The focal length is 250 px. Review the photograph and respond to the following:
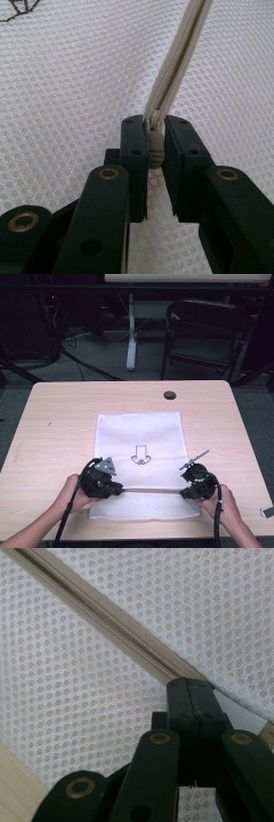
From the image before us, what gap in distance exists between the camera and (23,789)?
13.3 centimetres

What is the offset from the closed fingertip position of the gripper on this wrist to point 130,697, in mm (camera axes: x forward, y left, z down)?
(1, 24, -1)

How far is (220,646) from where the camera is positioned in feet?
0.349

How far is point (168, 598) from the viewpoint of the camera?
115 mm

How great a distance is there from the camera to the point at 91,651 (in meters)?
0.124

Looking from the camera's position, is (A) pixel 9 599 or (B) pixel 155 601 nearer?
(B) pixel 155 601

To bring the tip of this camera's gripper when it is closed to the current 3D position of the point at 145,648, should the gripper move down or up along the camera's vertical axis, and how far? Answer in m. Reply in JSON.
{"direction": "up", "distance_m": 0.024}

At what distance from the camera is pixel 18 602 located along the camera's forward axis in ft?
0.448

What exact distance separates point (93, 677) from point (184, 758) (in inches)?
2.67

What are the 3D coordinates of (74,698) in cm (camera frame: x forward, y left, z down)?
(12.7, 3.0, 0.6)

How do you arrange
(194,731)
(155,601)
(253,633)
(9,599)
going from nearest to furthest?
(194,731)
(253,633)
(155,601)
(9,599)

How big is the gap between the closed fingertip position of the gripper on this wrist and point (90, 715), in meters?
0.046

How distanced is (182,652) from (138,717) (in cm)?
3.5

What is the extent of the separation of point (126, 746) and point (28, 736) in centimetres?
5.7

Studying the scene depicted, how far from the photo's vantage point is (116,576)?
0.401 ft

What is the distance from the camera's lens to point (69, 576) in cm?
13.0

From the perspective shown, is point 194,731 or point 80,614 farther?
point 80,614

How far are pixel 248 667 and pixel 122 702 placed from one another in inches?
2.27

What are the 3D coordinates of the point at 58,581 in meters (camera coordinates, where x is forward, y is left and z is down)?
(0.132, 0.040, -0.053)

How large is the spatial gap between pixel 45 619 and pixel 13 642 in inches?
0.84

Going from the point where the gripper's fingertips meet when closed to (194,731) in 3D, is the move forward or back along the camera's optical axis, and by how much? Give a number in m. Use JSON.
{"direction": "back", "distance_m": 0.042}

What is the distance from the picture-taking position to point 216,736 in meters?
0.068

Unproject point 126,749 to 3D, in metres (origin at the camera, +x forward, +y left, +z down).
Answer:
(0.106, 0.004, 0.027)

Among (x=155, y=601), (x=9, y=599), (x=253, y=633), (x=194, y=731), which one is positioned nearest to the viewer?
(x=194, y=731)

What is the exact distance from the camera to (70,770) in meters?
0.119

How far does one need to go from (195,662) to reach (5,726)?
0.103 metres
